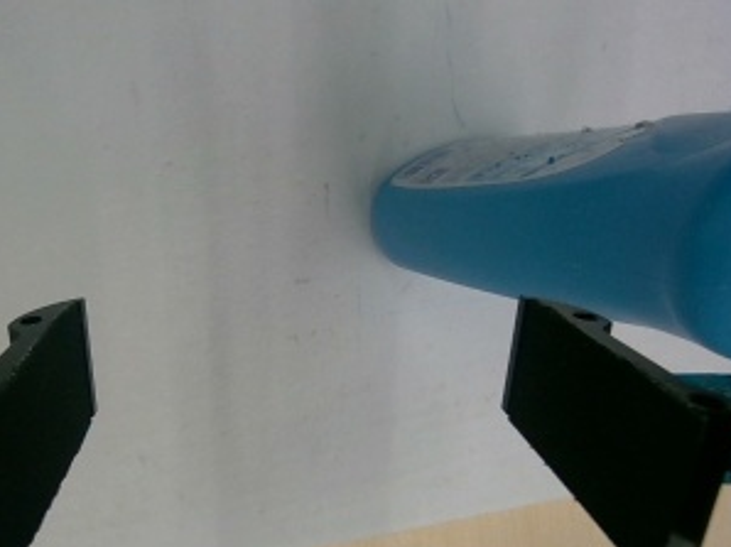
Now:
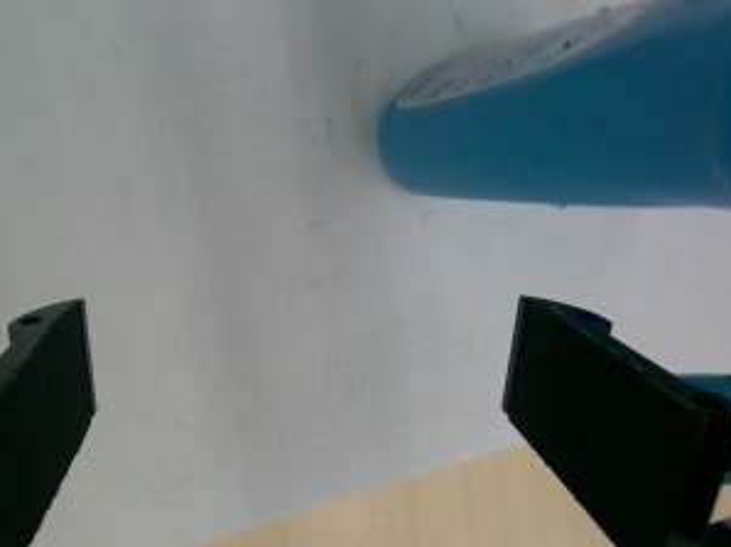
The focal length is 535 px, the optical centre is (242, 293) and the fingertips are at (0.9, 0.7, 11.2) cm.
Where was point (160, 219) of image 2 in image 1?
[154, 257]
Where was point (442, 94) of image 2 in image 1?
[435, 181]
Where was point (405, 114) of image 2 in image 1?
[399, 191]
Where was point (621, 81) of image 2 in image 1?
[594, 206]
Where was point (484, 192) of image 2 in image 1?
[462, 278]
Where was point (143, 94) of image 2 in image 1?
[155, 137]
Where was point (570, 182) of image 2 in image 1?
[541, 283]
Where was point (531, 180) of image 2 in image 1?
[506, 275]
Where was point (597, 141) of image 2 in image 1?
[568, 253]
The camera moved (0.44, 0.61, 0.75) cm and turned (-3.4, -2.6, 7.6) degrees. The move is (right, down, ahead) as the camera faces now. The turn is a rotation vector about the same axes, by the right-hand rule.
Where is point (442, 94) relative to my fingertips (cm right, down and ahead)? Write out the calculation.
Same point in image 1: (435, 181)
Lens distortion: small
Corrected for the turn = (435, 181) rotated by (3.4, 2.6, -7.6) degrees = (447, 118)
Disparity in y = 118 - 94 = 24 px
Pixels from centre = 118 - 293 = -175 px
Depth = (focal length · move down - pixels from centre · move ahead) / disparity = (535 · 0.61 - (-175) · 0.75) / 24 = (326.35 - (-131.25)) / 24 = 457.6 / 24 = 19.1 cm
Right of the camera = (x - centre x) · depth / focal length = (442 - 242) · 19.1 / 535 = 7.1 cm
Down from the camera = (y - centre y) · depth / focal length = (94 - 293) · 19.1 / 535 = -7.1 cm
From the fingertips = (right, down, depth) - fingertips = (7.1, -7.1, 19.1) - (0.9, 0.7, 11.2) = (6.2, -7.8, 7.9) cm
Would the fingertips close on that exact spot? no
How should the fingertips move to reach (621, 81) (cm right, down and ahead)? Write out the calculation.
Same point in image 1: (594, 206)
Lens distortion: small
Corrected for the turn = (594, 206) rotated by (3.4, 2.6, -7.6) degrees = (618, 120)
Disparity in y = 120 - 81 = 39 px
Pixels from centre = 120 - 293 = -173 px
Depth = (focal length · move down - pixels from centre · move ahead) / disparity = (535 · 0.61 - (-173) · 0.75) / 39 = (326.35 - (-129.75)) / 39 = 456.1 / 39 = 11.7 cm
Right of the camera = (x - centre x) · depth / focal length = (621 - 242) · 11.7 / 535 = 8.3 cm
Down from the camera = (y - centre y) · depth / focal length = (81 - 293) · 11.7 / 535 = -4.6 cm
From the fingertips = (right, down, depth) - fingertips = (8.3, -4.6, 11.7) - (0.9, 0.7, 11.2) = (7.4, -5.3, 0.5) cm
Would the fingertips close on that exact spot? no
